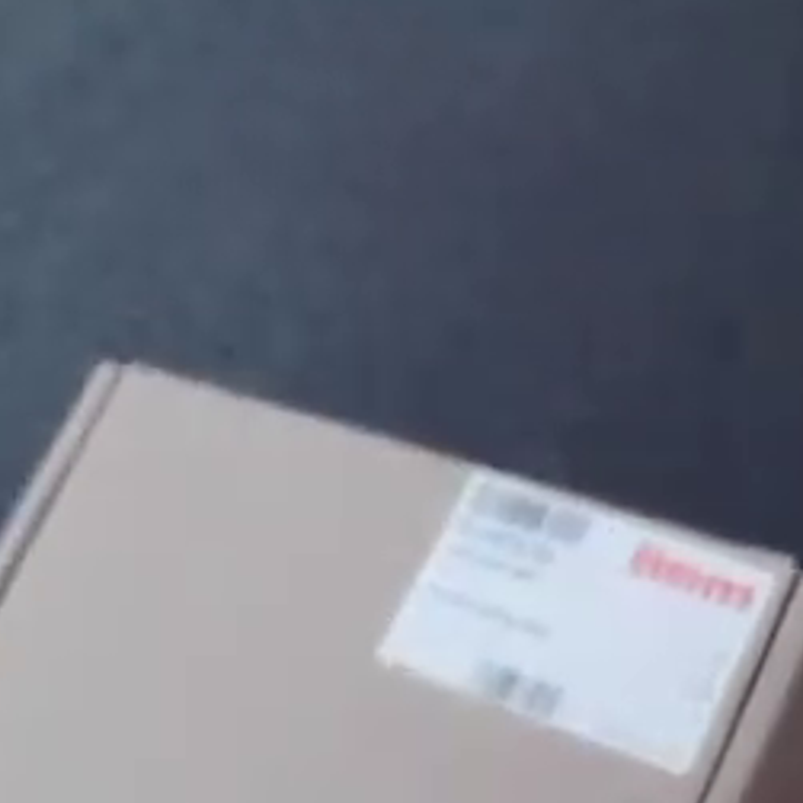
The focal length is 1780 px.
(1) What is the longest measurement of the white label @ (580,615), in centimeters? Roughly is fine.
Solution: 7 cm
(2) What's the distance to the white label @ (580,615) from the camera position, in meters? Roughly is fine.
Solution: 0.34 m
